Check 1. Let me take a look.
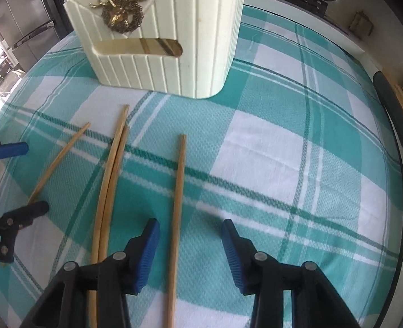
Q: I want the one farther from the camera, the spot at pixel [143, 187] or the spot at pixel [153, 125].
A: The spot at pixel [153, 125]
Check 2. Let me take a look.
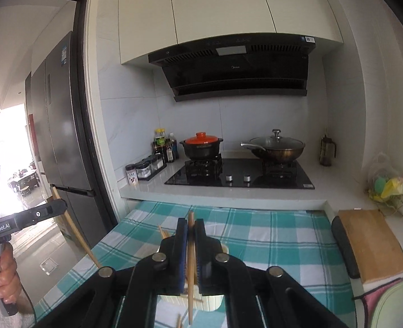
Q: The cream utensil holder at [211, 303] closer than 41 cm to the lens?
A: Yep
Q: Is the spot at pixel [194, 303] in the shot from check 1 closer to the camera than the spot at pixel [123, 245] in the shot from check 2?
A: Yep
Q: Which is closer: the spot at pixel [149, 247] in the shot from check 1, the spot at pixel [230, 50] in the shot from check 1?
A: The spot at pixel [149, 247] in the shot from check 1
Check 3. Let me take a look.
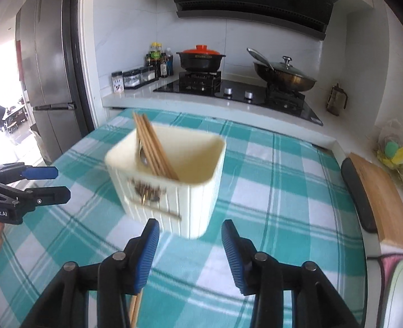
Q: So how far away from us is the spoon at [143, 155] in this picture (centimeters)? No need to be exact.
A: 29 cm
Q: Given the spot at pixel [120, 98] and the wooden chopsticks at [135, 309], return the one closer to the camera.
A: The wooden chopsticks at [135, 309]
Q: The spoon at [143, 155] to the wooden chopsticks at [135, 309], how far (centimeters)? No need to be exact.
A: 25 cm
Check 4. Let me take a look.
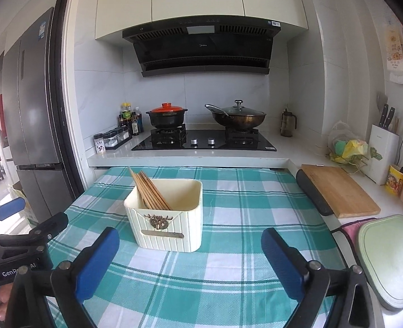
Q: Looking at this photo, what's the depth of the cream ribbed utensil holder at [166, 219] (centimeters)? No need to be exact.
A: 31 cm
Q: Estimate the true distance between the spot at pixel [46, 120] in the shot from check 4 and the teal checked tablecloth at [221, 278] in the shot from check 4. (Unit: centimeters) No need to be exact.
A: 108 cm
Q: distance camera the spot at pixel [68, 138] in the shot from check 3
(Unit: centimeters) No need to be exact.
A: 88 cm
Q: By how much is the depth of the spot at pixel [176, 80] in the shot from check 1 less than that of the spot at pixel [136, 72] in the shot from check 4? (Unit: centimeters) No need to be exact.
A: 98 cm
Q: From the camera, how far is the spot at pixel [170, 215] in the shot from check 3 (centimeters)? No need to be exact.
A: 23 cm
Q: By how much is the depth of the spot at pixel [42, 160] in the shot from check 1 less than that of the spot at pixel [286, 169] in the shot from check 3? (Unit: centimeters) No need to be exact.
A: 29 cm
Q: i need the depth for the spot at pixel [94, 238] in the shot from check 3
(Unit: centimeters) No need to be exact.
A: 24 cm
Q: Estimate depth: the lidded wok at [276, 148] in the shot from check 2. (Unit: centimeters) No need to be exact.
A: 74 cm
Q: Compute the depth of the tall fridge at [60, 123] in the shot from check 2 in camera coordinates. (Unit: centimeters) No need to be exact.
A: 80 cm
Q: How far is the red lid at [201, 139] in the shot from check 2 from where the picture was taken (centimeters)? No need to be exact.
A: 94 cm
